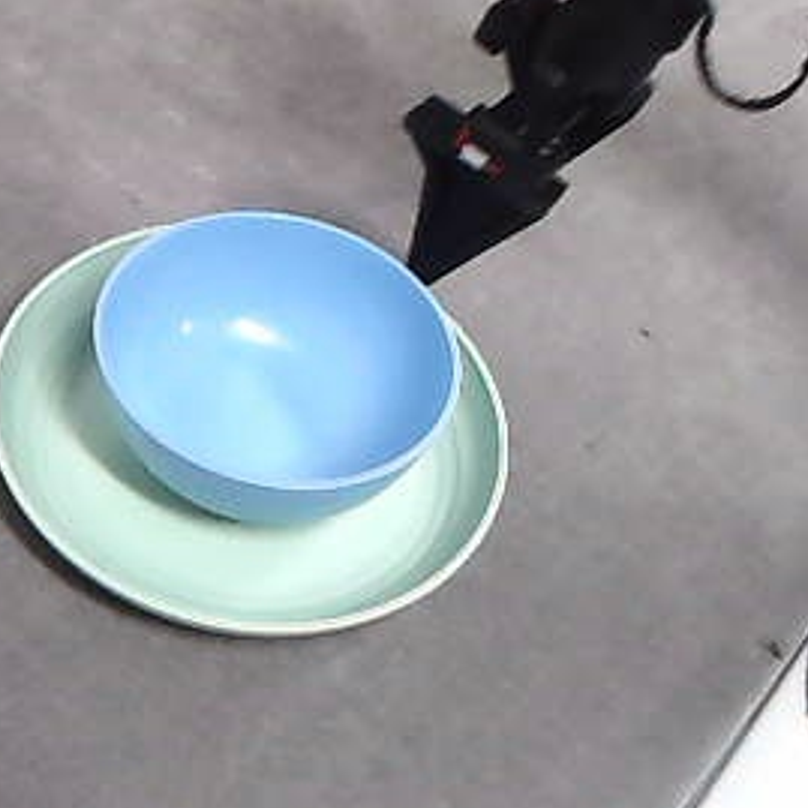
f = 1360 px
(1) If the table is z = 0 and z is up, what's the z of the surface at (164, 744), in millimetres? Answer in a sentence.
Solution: Its height is 0 millimeters.
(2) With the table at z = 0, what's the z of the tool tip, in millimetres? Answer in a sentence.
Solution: I'd estimate 310 millimeters.
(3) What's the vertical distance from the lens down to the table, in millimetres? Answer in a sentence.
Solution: It's 418 millimeters up.
